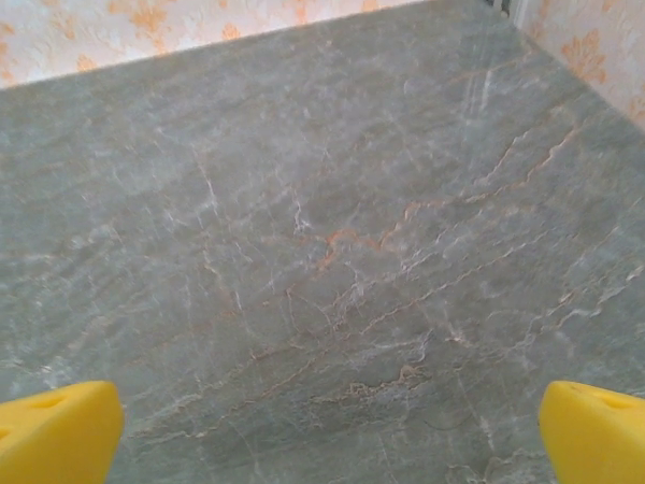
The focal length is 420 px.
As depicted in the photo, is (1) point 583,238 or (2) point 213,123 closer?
(1) point 583,238

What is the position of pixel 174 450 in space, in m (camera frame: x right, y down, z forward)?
(-0.060, 0.084, 0.170)

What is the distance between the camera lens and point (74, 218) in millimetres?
262

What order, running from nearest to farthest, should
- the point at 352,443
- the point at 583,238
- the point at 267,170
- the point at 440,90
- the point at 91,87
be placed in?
the point at 352,443, the point at 583,238, the point at 267,170, the point at 440,90, the point at 91,87

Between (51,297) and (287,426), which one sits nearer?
(287,426)

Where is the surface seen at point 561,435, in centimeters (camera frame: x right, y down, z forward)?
(4.9, 4.0, 8.5)

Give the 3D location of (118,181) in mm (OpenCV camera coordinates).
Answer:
(-136, -40, 280)

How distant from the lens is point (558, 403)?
8.6 cm

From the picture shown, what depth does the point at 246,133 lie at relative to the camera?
0.298 meters

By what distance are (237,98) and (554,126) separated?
0.749ft

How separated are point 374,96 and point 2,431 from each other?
29.3 centimetres

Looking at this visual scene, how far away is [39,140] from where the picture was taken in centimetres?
32.1

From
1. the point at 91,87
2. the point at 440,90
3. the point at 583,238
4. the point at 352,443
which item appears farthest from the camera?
the point at 91,87

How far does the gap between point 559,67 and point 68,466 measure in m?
0.367

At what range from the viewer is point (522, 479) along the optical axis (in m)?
0.150

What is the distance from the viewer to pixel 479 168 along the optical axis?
0.828ft

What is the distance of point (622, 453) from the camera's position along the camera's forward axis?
6.8cm

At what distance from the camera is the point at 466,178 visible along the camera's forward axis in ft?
0.815

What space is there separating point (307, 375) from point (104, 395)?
0.107 metres

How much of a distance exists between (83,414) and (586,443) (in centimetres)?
9.6

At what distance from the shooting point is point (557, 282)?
0.652 feet

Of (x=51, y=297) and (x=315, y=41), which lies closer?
(x=51, y=297)

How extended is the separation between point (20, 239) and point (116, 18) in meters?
0.238
